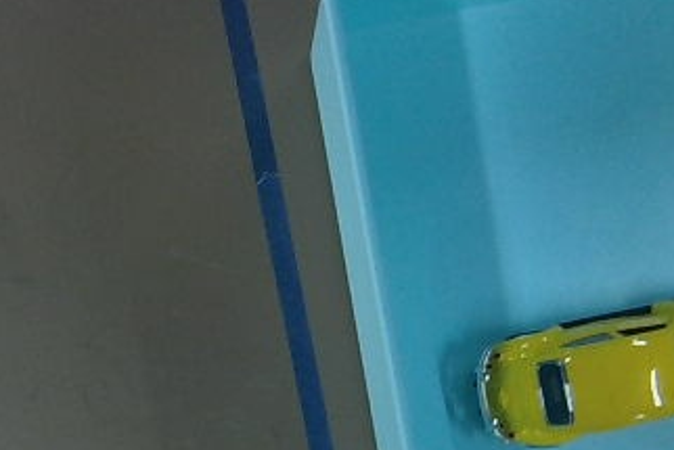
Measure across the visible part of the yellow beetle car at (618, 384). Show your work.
True span ≈ 4.5 cm
Endpoints: (603, 313), (627, 426)
Span in pixels = √((627 - 603)² + (426 - 313)²) = 116 px
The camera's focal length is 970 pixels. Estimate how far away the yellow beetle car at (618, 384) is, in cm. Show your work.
Distance from the camera = focal length × true span / span in pixels = 970 × 4.5 / 116 = 37.6 cm
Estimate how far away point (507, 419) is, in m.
0.39
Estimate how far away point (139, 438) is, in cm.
40.8
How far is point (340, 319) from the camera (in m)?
0.40
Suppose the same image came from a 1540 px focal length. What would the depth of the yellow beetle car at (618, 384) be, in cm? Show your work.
Distance from the camera = focal length × true span / span in pixels = 1540 × 4.5 / 116 = 59.7 cm
